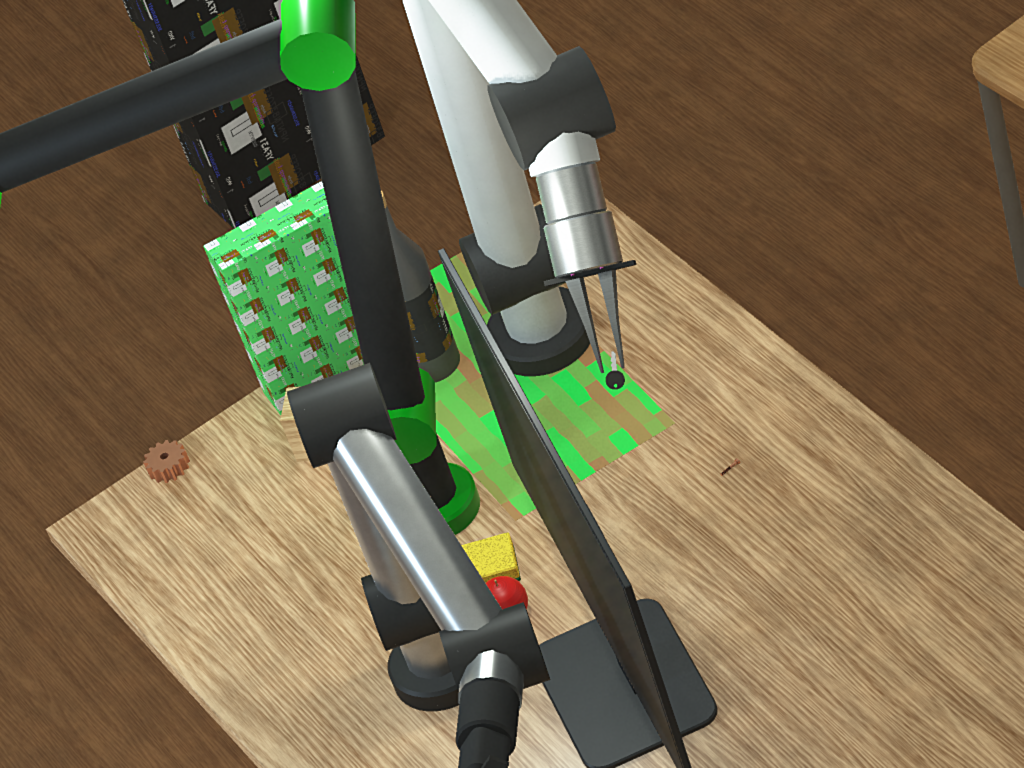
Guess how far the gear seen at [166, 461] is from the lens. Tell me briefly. Looks like 4.88 m.
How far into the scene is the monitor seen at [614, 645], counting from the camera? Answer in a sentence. I'd say 4.30 m.
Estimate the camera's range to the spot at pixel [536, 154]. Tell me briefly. 4.26 m, roughly.
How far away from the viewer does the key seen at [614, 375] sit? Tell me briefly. 4.29 m, roughly.
